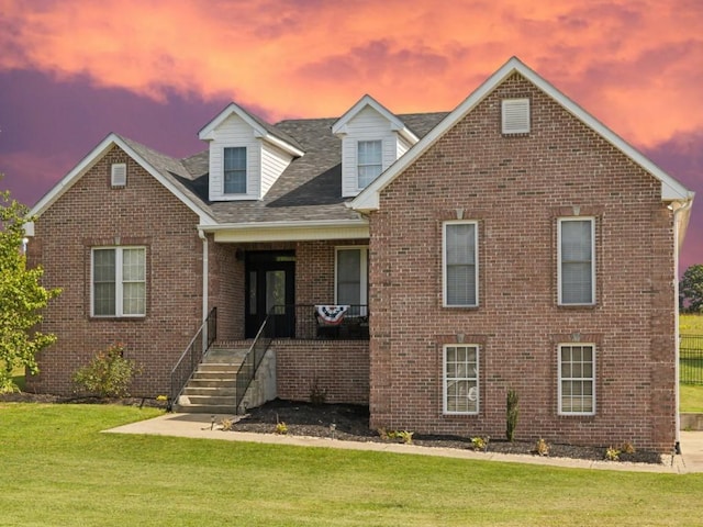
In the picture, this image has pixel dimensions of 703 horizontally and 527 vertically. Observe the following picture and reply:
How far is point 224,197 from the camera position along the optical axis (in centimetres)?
2950

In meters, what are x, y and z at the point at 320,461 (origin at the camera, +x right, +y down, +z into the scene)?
(-0.59, 3.71, 19.05)

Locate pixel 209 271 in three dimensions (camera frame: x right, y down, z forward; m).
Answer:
(-3.86, 0.22, 27.62)

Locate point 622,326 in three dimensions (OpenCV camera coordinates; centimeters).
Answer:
(591, 138, 2223)

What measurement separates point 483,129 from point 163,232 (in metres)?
9.79

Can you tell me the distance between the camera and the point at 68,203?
28.7m

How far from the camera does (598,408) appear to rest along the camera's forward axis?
22297mm

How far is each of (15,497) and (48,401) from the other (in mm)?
13169

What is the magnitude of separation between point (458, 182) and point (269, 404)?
304 inches

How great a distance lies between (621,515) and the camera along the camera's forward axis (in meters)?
14.5

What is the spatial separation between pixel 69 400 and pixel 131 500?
44.3ft

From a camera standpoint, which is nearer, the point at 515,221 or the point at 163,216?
the point at 515,221

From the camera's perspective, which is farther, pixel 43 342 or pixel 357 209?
pixel 43 342

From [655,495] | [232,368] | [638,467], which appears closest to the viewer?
[655,495]

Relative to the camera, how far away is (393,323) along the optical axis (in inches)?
917

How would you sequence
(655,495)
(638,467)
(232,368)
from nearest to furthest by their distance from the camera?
1. (655,495)
2. (638,467)
3. (232,368)

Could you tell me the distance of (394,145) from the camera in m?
28.1

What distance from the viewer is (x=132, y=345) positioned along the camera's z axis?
2808 cm

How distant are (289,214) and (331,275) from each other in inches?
83.9

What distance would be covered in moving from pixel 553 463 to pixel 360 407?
24.2ft

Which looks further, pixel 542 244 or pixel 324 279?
pixel 324 279

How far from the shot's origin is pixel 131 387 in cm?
2788

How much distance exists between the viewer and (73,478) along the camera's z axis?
663 inches
